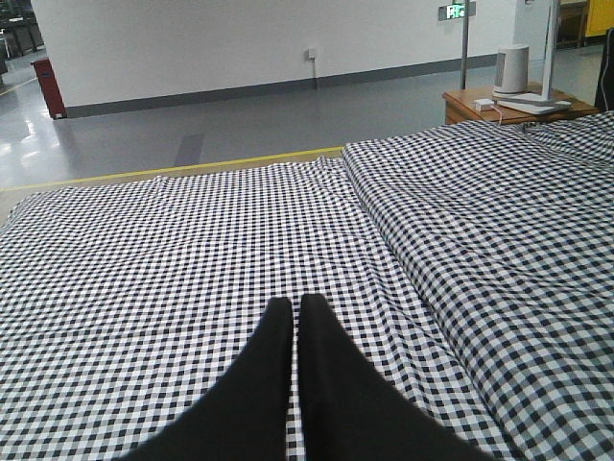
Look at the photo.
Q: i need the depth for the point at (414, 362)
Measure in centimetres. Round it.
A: Maybe 70 centimetres.
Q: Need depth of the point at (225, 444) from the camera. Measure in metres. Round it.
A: Around 0.06 metres.
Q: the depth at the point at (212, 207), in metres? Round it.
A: 1.28 metres or so.
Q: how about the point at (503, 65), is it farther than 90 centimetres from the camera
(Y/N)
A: Y.
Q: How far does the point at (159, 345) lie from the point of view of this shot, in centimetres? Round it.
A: 80 centimetres or so.
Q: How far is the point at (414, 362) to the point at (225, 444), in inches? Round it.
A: Close to 27 inches.
